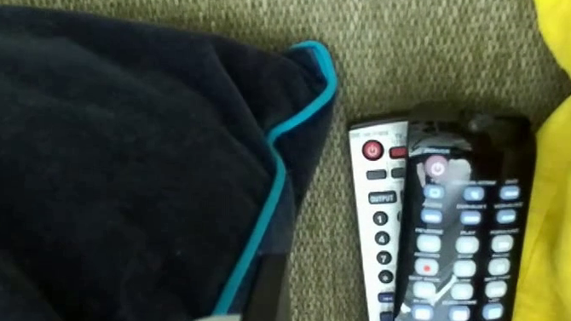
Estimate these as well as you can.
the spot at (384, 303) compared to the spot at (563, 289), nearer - the spot at (563, 289)
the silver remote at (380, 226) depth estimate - 26.1 centimeters
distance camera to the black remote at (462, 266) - 22.9 centimeters
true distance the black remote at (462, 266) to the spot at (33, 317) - 15.5 centimeters
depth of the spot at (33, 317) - 12.6 centimeters
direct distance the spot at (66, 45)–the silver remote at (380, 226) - 13.8 centimeters
